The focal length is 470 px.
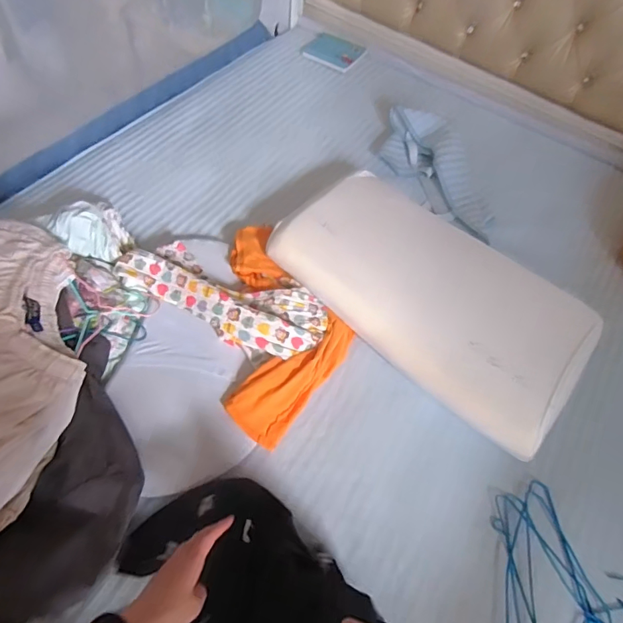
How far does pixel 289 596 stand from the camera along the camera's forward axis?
1.920 feet

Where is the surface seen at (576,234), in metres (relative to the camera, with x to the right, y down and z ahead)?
(0.662, -0.191, 1.160)

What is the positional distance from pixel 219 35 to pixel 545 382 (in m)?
1.395

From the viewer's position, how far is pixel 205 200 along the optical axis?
3.869 feet

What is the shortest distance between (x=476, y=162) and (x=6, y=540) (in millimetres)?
1280

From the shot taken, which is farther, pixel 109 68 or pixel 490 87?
pixel 109 68

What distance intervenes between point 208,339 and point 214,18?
1.129 meters

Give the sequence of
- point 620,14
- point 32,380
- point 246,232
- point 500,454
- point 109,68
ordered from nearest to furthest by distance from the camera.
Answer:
point 32,380 → point 500,454 → point 246,232 → point 620,14 → point 109,68

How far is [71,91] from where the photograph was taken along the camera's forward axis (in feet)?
5.716

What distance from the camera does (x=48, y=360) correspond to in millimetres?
747

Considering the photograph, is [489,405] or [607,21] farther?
[607,21]

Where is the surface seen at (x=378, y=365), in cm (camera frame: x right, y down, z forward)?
(13.8, 11.2, 96.3)

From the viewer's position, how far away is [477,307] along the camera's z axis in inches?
37.17

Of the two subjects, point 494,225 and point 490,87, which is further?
point 490,87

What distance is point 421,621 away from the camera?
2.410ft

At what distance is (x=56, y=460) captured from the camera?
2.342 ft

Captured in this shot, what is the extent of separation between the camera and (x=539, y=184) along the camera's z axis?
3.903 ft

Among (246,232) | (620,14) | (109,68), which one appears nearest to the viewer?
(246,232)

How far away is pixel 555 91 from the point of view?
136.5 centimetres

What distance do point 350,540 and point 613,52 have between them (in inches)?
54.00

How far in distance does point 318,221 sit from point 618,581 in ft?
2.785

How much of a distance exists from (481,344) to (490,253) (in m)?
0.221

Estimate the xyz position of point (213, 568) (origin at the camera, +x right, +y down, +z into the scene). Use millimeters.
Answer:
(-151, 398, 719)
